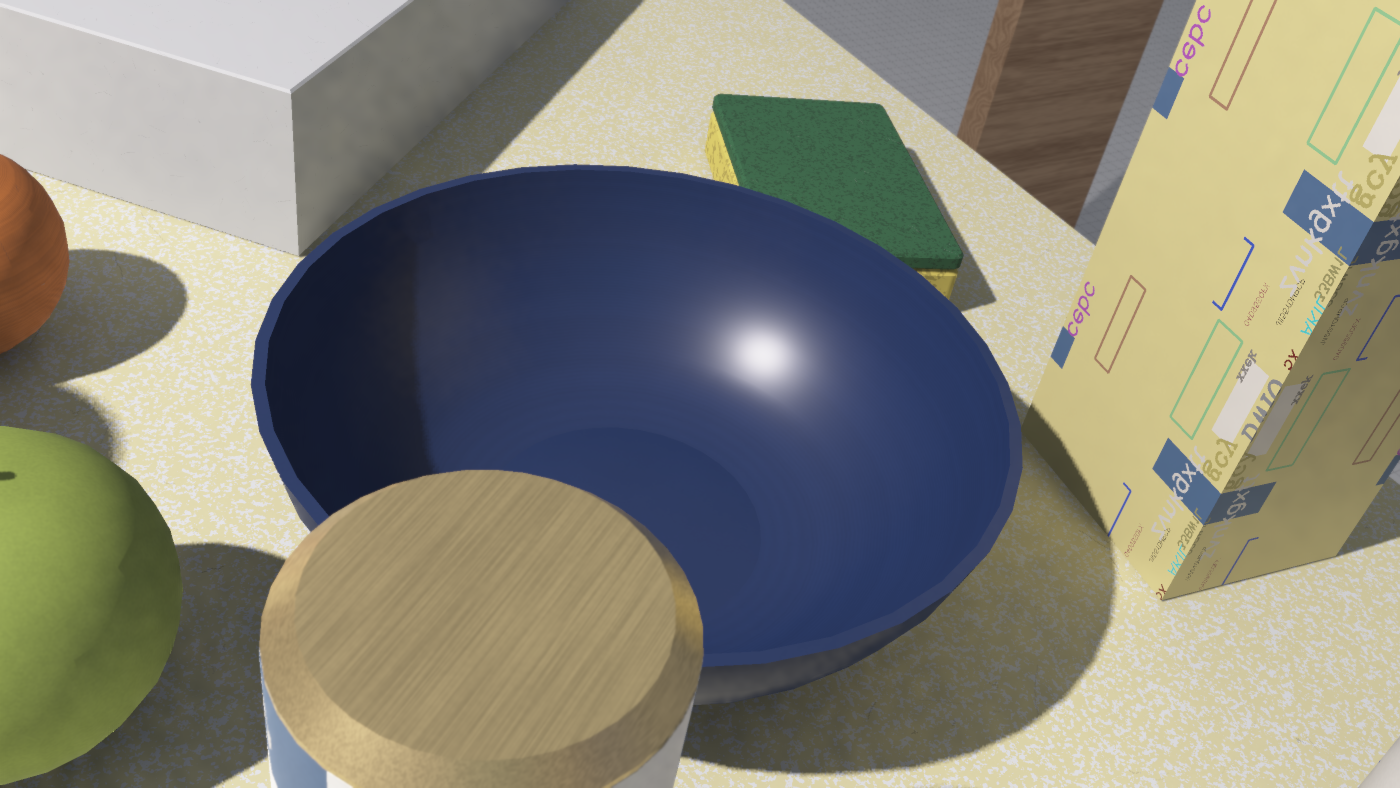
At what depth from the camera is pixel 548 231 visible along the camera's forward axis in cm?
38.7

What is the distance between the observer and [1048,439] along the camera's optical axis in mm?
403

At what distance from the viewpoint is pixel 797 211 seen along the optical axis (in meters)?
0.384

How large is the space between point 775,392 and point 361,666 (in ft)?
0.816

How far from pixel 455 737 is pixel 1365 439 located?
29.3 centimetres

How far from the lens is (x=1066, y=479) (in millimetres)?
398

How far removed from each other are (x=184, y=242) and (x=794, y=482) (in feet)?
0.696

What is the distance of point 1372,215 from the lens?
28.8cm

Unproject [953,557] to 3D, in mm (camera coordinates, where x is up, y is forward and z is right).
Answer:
(-38, 307, 59)

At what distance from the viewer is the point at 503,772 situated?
0.142 meters

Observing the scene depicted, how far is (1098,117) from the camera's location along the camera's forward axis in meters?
1.704

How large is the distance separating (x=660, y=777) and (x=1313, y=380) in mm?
230

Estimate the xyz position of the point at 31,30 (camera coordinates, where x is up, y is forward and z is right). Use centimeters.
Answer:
(11.1, 40.6, -20.5)

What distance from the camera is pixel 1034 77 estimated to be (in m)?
1.588

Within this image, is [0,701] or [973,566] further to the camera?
[973,566]

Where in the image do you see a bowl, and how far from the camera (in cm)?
(660, 394), 39.2 cm

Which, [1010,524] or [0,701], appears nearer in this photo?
[0,701]

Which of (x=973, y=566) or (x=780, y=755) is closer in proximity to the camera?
(x=973, y=566)
